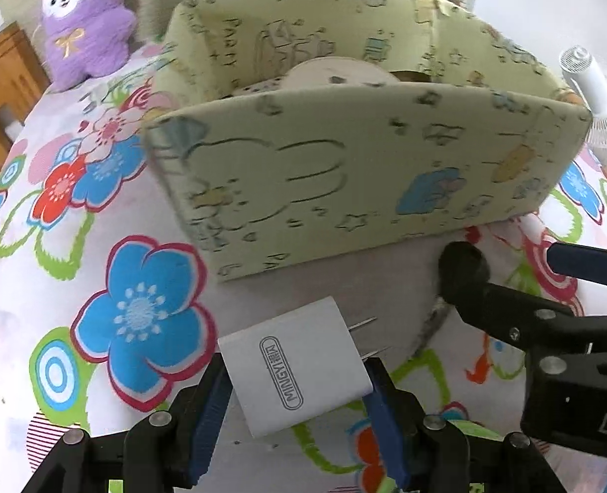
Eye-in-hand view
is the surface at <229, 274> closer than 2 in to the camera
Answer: Nope
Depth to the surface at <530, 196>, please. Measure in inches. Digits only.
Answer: 5.5
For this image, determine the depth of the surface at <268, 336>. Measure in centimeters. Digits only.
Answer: 10.0
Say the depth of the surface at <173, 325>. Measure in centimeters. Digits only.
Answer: 13.6
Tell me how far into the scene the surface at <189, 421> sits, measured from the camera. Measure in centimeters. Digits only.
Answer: 7.1
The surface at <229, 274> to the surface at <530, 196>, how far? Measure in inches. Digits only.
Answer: 6.7
